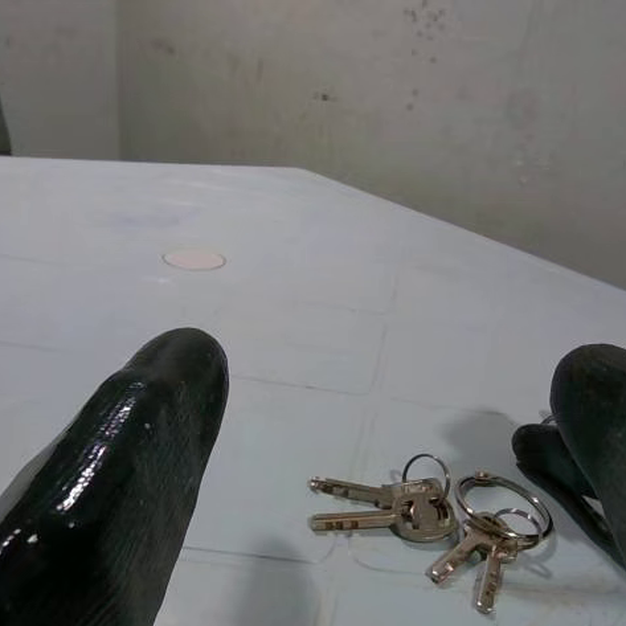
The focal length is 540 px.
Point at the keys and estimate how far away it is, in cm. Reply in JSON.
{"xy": [434, 510], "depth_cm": 21.1}
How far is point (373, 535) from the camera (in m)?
0.200
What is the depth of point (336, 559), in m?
0.187
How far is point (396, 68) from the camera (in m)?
0.882
